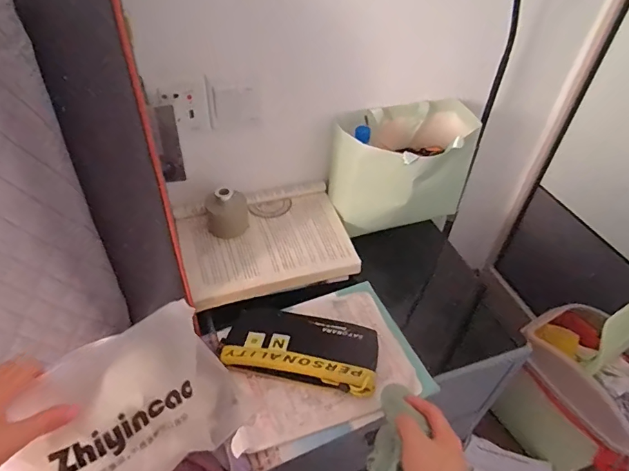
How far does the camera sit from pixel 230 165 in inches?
29.39

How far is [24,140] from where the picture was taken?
0.380 metres

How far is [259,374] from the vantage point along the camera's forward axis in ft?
1.987

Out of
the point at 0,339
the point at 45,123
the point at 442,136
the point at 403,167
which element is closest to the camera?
the point at 45,123

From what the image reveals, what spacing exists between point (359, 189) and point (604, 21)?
53.9 cm

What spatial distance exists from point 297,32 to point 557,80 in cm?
55.5

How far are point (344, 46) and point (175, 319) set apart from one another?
49.8 centimetres

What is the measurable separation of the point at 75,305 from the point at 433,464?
16.80 inches

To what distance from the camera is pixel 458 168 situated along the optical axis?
2.556 feet

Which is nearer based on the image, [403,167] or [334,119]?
[403,167]

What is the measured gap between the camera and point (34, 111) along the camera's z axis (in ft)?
1.242

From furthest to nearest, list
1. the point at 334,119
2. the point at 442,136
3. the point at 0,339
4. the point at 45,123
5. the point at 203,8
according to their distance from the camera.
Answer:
1. the point at 442,136
2. the point at 334,119
3. the point at 203,8
4. the point at 0,339
5. the point at 45,123

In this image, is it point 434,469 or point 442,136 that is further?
point 442,136

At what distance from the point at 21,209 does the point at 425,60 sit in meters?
0.633

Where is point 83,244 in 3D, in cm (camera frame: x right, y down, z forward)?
(-25.2, 1.0, 47.4)

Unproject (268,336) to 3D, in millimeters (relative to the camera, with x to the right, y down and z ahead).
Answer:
(-65, 145, 624)

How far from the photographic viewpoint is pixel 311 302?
2.303 feet

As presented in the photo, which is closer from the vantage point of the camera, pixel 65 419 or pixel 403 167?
pixel 65 419

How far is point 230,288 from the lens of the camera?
67.4cm

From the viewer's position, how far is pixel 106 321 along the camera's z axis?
1.803 feet

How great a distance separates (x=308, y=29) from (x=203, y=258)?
15.62 inches

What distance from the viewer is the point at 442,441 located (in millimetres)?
441

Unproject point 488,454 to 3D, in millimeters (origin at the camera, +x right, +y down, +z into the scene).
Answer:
(368, 464, 921)
